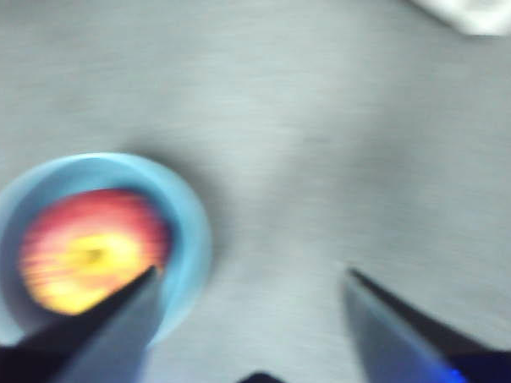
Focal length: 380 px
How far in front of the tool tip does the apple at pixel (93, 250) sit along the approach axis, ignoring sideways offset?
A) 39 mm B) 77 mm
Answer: B
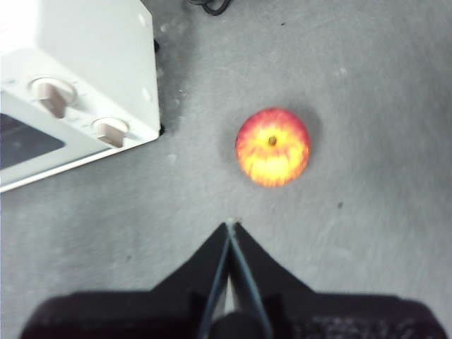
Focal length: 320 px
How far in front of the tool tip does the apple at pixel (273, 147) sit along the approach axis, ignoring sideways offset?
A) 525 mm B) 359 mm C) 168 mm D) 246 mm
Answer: C
